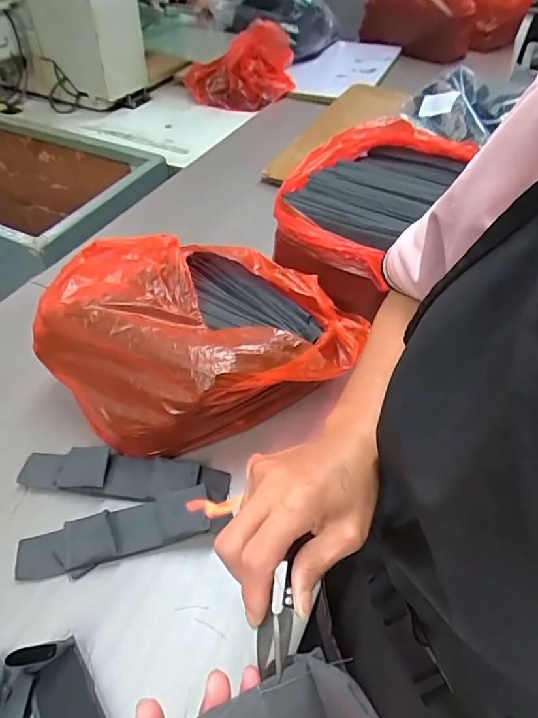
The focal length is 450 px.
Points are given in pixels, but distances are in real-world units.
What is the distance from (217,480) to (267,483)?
26.8 cm

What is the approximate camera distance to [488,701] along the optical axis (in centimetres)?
23.1

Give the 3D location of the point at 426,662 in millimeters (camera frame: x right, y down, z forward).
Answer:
(101, 195, 289)

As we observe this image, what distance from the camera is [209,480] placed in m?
0.501

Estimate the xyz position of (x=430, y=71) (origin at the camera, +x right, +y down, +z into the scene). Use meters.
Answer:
(0.534, -0.948, 1.482)

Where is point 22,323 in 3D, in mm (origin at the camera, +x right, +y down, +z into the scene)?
(-360, -52, 655)

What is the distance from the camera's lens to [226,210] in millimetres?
944

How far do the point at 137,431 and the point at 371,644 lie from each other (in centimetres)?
29.3

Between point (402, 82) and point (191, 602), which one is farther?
point (402, 82)

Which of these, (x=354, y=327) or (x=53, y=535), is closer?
(x=53, y=535)

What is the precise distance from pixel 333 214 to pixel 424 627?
429 mm

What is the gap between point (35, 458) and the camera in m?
0.528

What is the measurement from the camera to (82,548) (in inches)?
17.47

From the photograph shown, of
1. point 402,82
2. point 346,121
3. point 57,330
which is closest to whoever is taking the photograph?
point 57,330

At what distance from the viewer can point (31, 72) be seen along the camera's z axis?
170.4 centimetres

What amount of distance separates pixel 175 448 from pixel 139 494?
0.061 metres

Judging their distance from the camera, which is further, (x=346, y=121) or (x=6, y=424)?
(x=346, y=121)

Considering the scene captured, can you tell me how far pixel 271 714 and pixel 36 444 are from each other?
43.2cm

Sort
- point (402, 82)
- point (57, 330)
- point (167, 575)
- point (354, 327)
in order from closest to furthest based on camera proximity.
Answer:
point (167, 575) < point (57, 330) < point (354, 327) < point (402, 82)

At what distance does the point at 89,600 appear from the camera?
0.433 meters

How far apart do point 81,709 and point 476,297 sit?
437mm

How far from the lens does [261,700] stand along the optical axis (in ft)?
0.719

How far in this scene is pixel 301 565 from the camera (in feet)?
0.827
